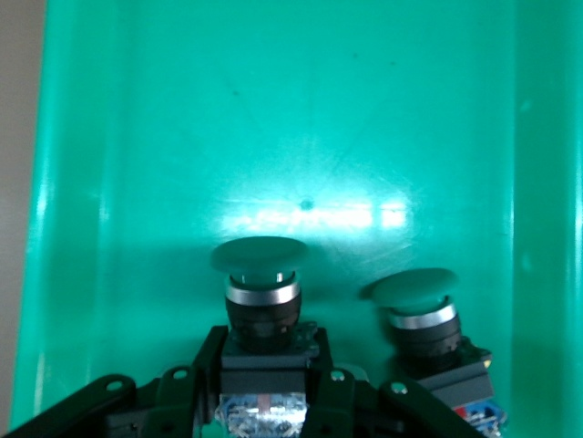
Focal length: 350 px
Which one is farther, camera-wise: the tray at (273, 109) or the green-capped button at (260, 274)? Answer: the tray
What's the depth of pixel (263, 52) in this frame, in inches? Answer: 7.3 inches
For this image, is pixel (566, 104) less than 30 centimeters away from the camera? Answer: yep
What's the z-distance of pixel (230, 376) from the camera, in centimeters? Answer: 12.6 centimeters
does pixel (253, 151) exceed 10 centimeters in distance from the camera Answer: yep
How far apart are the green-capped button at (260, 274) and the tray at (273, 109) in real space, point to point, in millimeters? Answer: 96 millimeters
